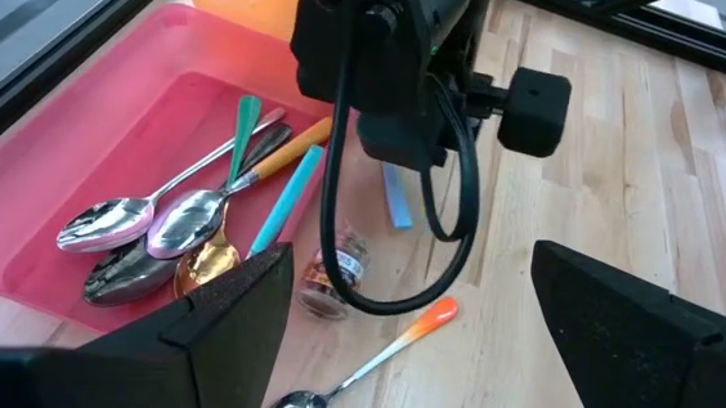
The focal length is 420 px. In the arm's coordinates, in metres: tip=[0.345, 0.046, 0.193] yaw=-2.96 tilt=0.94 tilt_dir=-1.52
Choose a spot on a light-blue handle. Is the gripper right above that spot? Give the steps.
Light-blue handle: at (291, 193)
Where the gripper would land: (338, 381)
Gap right in the picture ≈ -0.046 m
Gap up in the picture ≈ 0.136 m
Picture right, in the arm's axes = (cos(yaw), sin(yaw)) = (cos(-2.96), sin(-2.96)) = (-0.984, -0.181)
Picture up, in the arm's axes = (-sin(yaw), cos(yaw)) = (0.181, -0.984)
Move = gap right * picture right + gap up * picture up = -0.046 * (-0.984, -0.181) + 0.136 * (0.181, -0.984) = (0.070, -0.125) m
Goal = tip + move = (0.345, 0.046) + (0.070, -0.125) = (0.415, -0.079) m
Length of the move = sqrt(0.070^2 + (-0.125)^2) = 0.143 m
Lined up (within 0.02 m)? 0.143 >= 0.02, so no
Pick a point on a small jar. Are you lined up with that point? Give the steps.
Small jar: at (317, 296)
Where the gripper would land: (338, 381)
Gap right in the picture ≈ -0.020 m
Gap up in the picture ≈ 0.046 m
Picture right, in the arm's axes = (cos(yaw), sin(yaw)) = (cos(-2.96), sin(-2.96)) = (-0.984, -0.181)
Picture up, in the arm's axes = (-sin(yaw), cos(yaw)) = (0.181, -0.984)
Move = gap right * picture right + gap up * picture up = -0.020 * (-0.984, -0.181) + 0.046 * (0.181, -0.984) = (0.028, -0.042) m
Goal = tip + move = (0.345, 0.046) + (0.028, -0.042) = (0.373, 0.004) m
Length of the move = sqrt(0.028^2 + (-0.042)^2) = 0.050 m
Lined up (within 0.02 m)? 0.050 >= 0.02, so no
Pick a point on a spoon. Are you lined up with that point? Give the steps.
Spoon: at (113, 222)
Where the gripper would land: (338, 381)
Gap right in the picture ≈ -0.165 m
Gap up in the picture ≈ 0.093 m
Picture right, in the arm's axes = (cos(yaw), sin(yaw)) = (cos(-2.96), sin(-2.96)) = (-0.984, -0.181)
Picture up, in the arm's axes = (-sin(yaw), cos(yaw)) = (0.181, -0.984)
Move = gap right * picture right + gap up * picture up = -0.165 * (-0.984, -0.181) + 0.093 * (0.181, -0.984) = (0.179, -0.062) m
Goal = tip + move = (0.345, 0.046) + (0.179, -0.062) = (0.524, -0.016) m
Length of the move = sqrt(0.179^2 + (-0.062)^2) = 0.189 m
Lined up (within 0.02 m)? 0.189 >= 0.02, so no
